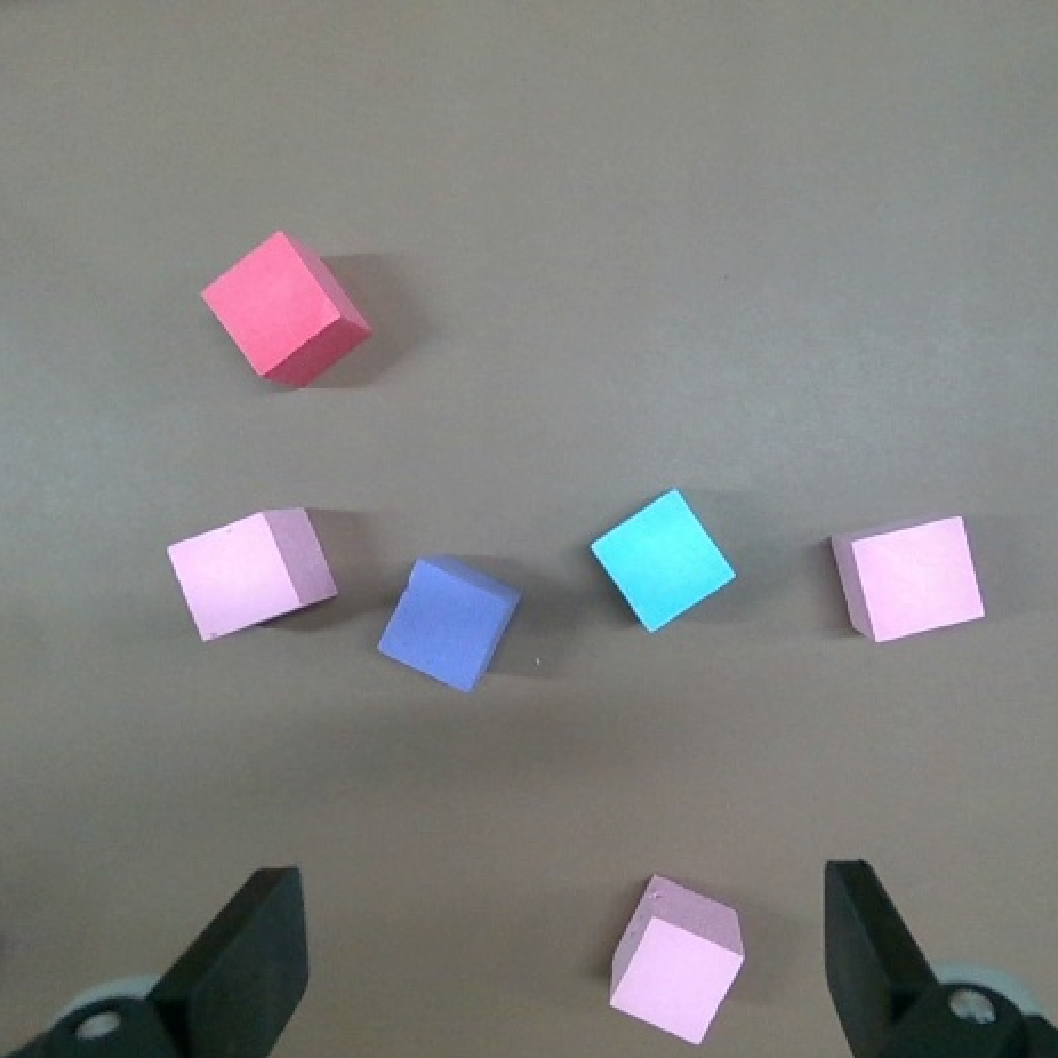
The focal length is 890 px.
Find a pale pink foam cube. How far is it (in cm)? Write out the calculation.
Pixel: (257, 570)
Endpoints: (183, 596), (318, 546)
Span in pixels = sqrt((318 - 183)^2 + (596 - 546)^2) = 144 px
Real span: about 8.1 cm
Distance from the camera = focal length * real span / span in pixels = 890 * 8.1 / 144 = 50.1 cm
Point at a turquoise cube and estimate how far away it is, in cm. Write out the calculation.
Pixel: (661, 558)
Endpoints: (633, 517), (692, 604)
Span in pixels = sqrt((692 - 633)^2 + (604 - 517)^2) = 105 px
Real span: about 5.9 cm
Distance from the camera = focal length * real span / span in pixels = 890 * 5.9 / 105 = 50.0 cm
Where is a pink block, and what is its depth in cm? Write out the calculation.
Pixel: (282, 302)
Endpoints: (244, 256), (326, 366)
Span in pixels = sqrt((326 - 244)^2 + (366 - 256)^2) = 137 px
Real span: about 7.5 cm
Distance from the camera = focal length * real span / span in pixels = 890 * 7.5 / 137 = 48.7 cm
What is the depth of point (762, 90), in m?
0.534
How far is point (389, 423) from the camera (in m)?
0.558
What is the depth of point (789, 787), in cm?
56.3
